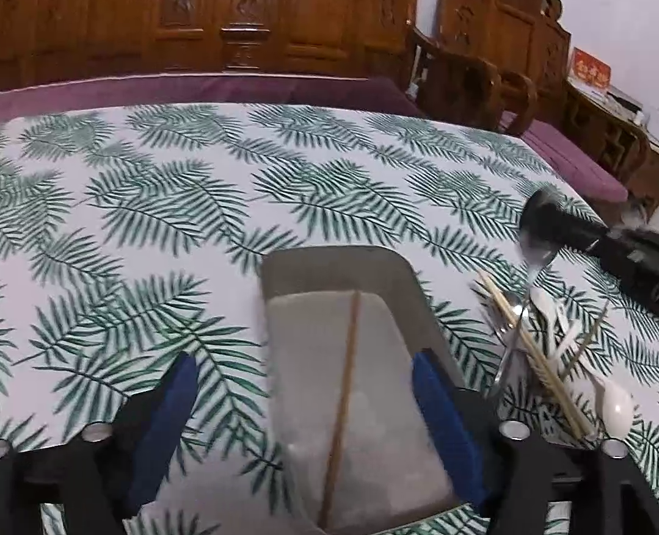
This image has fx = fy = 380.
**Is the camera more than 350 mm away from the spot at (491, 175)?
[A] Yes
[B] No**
A

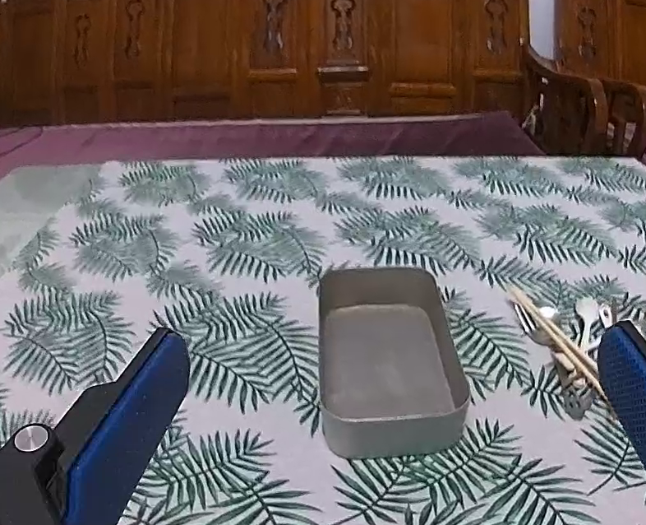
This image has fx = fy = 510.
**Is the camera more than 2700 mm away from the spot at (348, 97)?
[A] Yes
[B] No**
B

